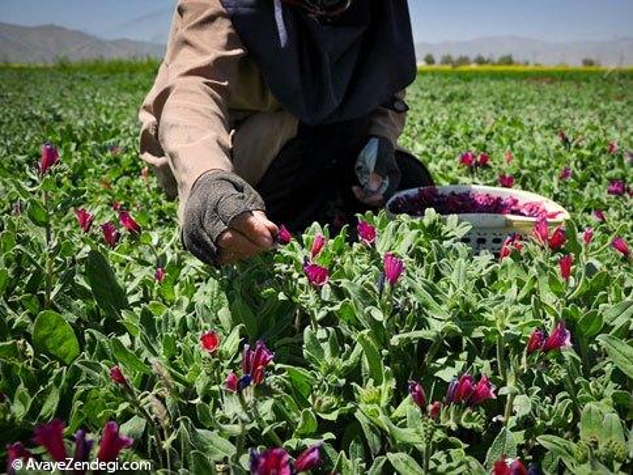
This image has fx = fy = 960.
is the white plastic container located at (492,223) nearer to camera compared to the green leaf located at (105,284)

nope

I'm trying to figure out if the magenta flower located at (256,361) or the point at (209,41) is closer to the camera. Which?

the magenta flower located at (256,361)

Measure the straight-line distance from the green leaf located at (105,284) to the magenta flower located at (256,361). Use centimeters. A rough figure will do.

31 centimeters

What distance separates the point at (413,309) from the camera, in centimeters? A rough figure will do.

118 centimeters

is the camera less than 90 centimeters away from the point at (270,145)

nope

